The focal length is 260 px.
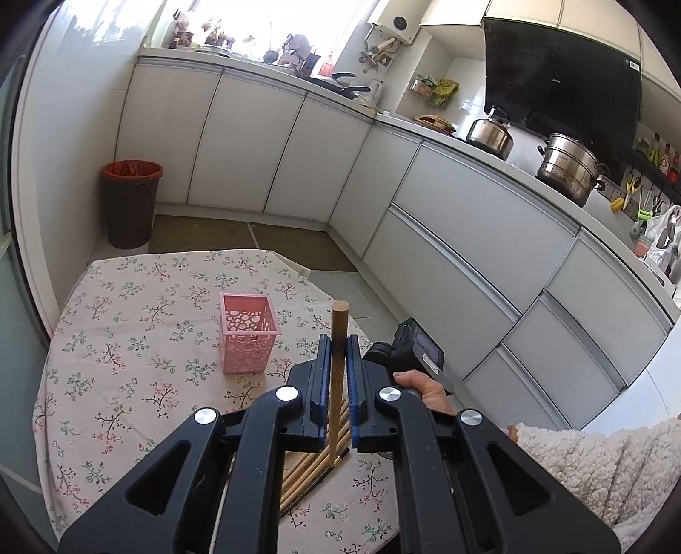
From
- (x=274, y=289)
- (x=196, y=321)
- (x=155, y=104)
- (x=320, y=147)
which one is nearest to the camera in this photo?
(x=196, y=321)

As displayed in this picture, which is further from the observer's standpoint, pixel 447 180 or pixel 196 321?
pixel 447 180

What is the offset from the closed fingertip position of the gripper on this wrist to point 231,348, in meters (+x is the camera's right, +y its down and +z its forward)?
(-0.144, 0.057, 0.187)

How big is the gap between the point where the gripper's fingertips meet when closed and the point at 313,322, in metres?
0.40

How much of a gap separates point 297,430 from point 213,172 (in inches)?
48.27

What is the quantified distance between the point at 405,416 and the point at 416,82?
6.047ft

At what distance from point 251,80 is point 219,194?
55.2cm

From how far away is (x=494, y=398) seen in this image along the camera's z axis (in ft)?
2.29

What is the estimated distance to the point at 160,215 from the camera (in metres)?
1.01

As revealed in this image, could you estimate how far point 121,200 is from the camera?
64.5 cm

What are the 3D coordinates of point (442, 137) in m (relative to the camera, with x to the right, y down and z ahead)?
(0.391, -0.545, 0.859)

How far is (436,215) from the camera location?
0.92m

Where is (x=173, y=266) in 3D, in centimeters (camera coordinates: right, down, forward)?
(-34.4, -2.6, 46.1)

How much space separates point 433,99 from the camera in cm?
136.6

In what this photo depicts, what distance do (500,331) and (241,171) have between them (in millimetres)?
1228

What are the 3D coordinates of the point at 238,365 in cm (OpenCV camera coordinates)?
(-14.8, 12.6, 34.8)

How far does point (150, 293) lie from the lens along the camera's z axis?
0.39 m

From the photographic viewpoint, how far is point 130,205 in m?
0.68

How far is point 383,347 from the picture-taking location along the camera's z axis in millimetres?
321

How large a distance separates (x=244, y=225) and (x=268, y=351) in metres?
1.06

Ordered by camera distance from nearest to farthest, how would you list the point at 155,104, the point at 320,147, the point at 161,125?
the point at 155,104 < the point at 161,125 < the point at 320,147

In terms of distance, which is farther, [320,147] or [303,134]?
[320,147]

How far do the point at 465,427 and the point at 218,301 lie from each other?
474 mm

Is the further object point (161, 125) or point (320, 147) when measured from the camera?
point (320, 147)

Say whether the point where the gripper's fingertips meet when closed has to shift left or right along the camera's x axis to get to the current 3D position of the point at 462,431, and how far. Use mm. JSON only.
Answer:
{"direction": "right", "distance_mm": 35}

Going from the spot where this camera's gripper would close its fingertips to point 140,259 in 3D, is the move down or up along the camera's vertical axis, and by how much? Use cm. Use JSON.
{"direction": "up", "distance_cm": 7.6}

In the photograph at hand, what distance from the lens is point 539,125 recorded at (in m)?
0.91
